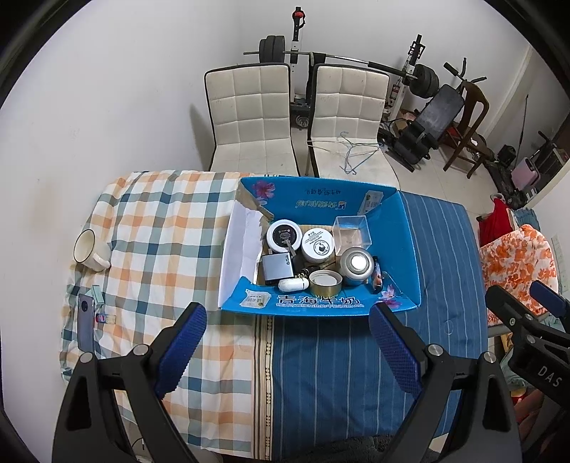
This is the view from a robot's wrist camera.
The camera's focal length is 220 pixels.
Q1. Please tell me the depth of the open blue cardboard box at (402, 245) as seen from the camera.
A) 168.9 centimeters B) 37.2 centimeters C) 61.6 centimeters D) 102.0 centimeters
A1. B

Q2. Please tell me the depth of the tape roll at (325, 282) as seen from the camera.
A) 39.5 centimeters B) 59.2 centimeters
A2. A

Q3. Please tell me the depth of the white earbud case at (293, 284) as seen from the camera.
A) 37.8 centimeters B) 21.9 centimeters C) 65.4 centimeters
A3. A

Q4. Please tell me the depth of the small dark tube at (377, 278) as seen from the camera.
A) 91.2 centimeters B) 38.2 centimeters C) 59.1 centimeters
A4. B

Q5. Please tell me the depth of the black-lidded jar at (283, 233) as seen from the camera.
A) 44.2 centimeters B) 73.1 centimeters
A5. A

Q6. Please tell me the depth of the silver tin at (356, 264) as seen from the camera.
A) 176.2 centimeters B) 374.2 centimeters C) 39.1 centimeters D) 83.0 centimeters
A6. C

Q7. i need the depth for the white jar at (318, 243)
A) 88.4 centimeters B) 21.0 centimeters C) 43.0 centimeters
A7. C

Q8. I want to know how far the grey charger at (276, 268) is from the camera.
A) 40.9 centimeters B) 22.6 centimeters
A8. A

